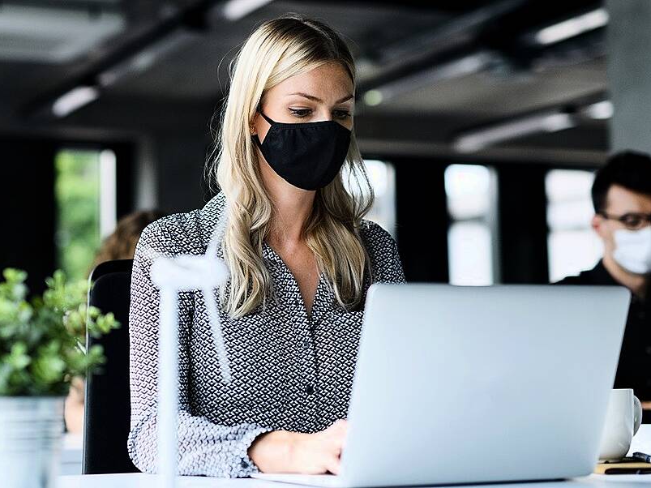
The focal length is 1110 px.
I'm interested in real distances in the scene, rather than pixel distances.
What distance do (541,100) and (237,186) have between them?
870cm

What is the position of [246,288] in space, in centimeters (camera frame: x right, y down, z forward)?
(-14, 8, 193)

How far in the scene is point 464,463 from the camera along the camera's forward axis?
1375 mm

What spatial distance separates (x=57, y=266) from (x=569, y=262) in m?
5.53

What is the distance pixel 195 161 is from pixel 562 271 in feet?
14.4

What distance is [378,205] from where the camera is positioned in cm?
1166

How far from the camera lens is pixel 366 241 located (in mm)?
2215

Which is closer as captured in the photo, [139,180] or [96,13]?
[96,13]

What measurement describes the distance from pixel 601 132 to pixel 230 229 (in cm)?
1013

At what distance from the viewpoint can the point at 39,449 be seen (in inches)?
48.0

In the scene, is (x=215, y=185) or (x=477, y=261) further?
(x=477, y=261)

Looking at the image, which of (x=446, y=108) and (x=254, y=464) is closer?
(x=254, y=464)

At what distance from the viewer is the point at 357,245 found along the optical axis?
2.14 meters

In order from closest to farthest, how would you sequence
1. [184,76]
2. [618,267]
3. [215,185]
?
[215,185]
[618,267]
[184,76]

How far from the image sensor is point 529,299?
1.31 m

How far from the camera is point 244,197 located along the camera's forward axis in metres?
2.00

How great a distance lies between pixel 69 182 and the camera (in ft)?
33.5

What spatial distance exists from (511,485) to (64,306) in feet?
1.98

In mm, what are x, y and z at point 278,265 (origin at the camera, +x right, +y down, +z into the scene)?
(-85, 39, 1999)

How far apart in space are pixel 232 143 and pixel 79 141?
27.8ft

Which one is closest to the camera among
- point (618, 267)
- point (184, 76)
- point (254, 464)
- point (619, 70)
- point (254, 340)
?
point (254, 464)

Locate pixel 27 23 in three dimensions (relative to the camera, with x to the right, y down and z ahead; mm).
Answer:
(-1639, -1213, 6057)

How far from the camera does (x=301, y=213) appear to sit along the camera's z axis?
2103mm
